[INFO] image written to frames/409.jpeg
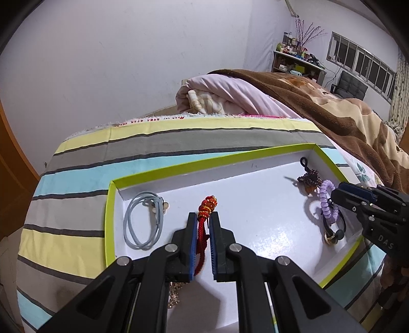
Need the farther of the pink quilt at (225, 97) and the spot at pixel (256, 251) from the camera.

The pink quilt at (225, 97)

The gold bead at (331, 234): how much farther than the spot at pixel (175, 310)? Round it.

0.03 m

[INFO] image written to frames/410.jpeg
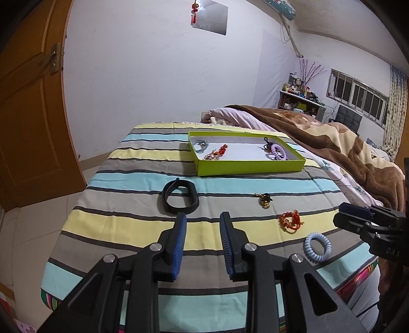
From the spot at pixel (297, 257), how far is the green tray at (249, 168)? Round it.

0.25 m

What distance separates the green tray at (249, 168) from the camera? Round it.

0.31 m

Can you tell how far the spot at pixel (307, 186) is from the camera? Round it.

0.30 m

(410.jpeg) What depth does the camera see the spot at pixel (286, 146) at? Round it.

0.41 m

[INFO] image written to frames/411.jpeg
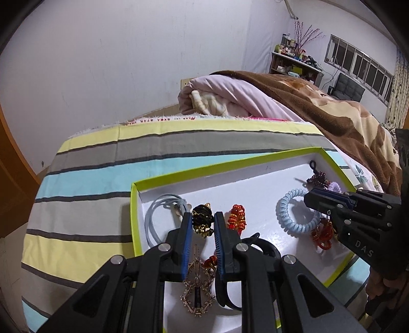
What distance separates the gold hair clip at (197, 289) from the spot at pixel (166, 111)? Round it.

1.30 m

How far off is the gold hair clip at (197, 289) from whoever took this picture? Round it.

0.10 m

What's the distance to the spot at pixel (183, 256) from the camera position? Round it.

0.07 m

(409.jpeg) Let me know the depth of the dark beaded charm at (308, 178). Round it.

0.17 m

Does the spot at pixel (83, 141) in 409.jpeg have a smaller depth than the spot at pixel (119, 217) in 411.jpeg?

Nope

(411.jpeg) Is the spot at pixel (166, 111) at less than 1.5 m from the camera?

Yep

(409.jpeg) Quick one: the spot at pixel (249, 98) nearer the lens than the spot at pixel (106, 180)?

Nope

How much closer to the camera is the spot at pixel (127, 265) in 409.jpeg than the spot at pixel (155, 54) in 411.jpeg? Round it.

0.76 m

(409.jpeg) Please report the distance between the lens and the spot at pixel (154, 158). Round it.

0.20 m

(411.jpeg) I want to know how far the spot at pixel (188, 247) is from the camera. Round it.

0.08 m

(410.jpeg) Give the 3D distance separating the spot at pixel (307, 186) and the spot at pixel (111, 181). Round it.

0.41 m

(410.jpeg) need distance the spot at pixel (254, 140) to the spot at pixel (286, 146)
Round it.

0.10 m

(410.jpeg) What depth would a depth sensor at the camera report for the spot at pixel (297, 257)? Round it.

0.06 m

